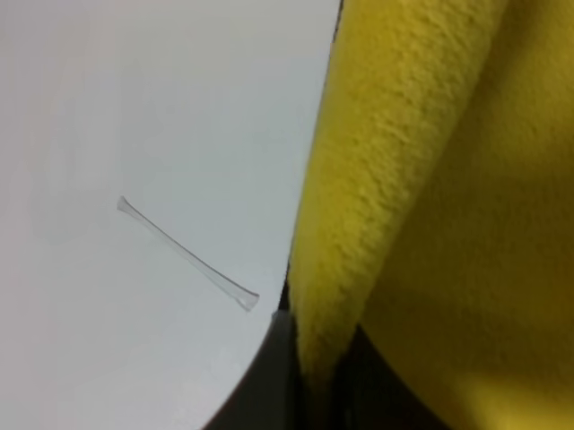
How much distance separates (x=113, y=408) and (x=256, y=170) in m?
0.134

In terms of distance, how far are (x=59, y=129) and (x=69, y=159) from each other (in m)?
0.017

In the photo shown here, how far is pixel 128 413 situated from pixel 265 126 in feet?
0.477

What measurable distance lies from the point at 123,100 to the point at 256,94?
74mm

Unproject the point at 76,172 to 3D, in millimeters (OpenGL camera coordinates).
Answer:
(-104, 20, -272)

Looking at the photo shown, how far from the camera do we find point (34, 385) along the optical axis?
285mm

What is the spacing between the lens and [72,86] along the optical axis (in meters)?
0.272

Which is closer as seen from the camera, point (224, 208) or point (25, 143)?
point (224, 208)

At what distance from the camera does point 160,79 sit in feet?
0.805

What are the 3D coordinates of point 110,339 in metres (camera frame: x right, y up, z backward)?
(-0.083, -0.061, -0.260)

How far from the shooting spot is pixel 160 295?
0.799 feet

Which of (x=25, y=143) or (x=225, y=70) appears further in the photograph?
(x=25, y=143)

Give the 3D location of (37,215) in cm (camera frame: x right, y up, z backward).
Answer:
(-12.9, -0.2, -28.6)

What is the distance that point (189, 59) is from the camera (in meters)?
0.238

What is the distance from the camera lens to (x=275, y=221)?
0.216m

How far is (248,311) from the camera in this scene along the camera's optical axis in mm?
221

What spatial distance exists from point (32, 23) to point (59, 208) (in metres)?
0.097

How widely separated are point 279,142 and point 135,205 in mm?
79

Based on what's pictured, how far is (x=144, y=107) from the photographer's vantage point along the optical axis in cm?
25.0

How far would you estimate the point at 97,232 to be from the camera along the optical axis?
0.265 meters
